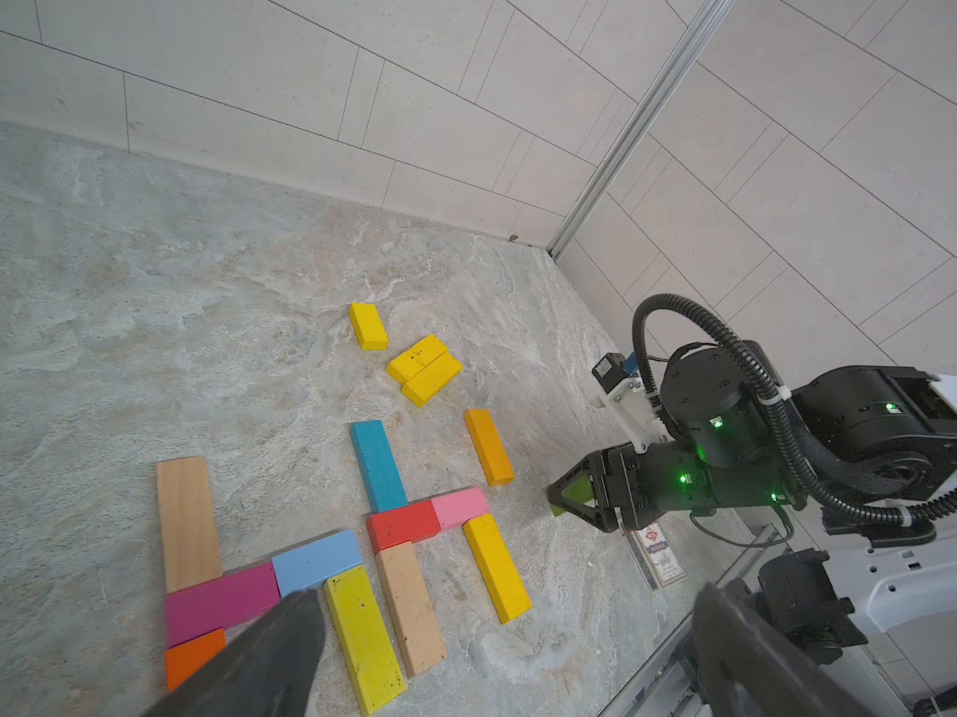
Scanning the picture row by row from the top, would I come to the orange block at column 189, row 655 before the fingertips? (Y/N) N.
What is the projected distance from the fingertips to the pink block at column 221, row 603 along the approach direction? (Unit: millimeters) 107 millimeters in the pointing direction.
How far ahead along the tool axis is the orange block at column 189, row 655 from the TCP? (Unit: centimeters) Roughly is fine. Approx. 8 centimeters.
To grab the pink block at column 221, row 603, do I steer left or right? It's left for the pink block at column 221, row 603.
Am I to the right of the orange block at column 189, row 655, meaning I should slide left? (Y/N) Y
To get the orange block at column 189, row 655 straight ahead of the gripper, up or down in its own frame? Move the gripper down.
